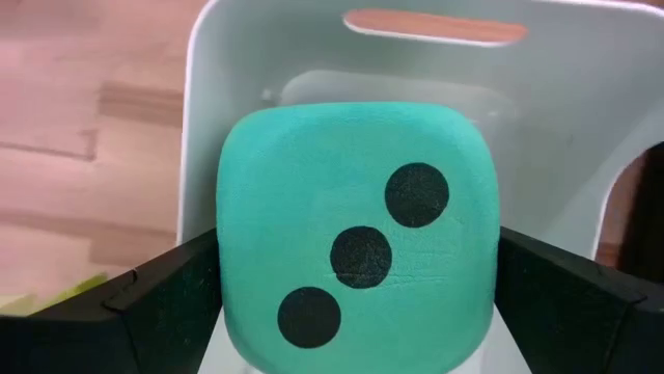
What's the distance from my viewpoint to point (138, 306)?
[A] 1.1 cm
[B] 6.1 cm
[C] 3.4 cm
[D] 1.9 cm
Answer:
B
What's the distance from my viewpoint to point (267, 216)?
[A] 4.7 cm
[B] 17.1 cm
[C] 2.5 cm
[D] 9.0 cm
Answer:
D
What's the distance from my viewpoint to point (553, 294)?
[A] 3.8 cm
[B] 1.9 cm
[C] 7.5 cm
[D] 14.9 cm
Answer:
C
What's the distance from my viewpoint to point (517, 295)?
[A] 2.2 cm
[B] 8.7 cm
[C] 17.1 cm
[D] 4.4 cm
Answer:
B
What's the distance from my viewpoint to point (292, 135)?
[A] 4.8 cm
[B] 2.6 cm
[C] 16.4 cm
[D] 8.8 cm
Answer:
D
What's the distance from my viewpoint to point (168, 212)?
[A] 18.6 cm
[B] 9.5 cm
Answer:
A
